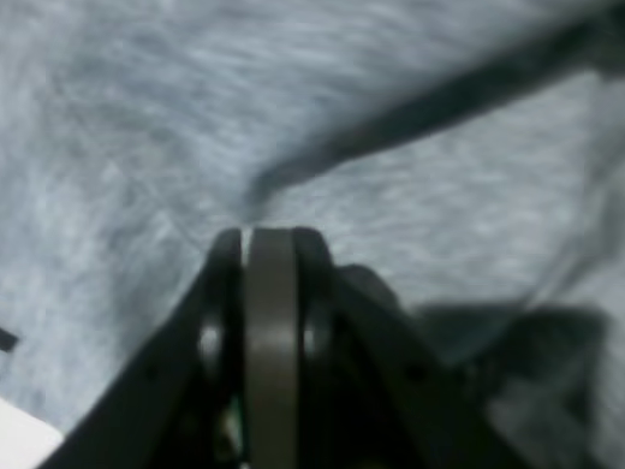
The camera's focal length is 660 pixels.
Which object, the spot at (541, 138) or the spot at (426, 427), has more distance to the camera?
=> the spot at (541, 138)
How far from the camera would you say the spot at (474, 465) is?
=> about 2.6 inches
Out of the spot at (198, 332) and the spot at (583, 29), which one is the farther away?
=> the spot at (583, 29)
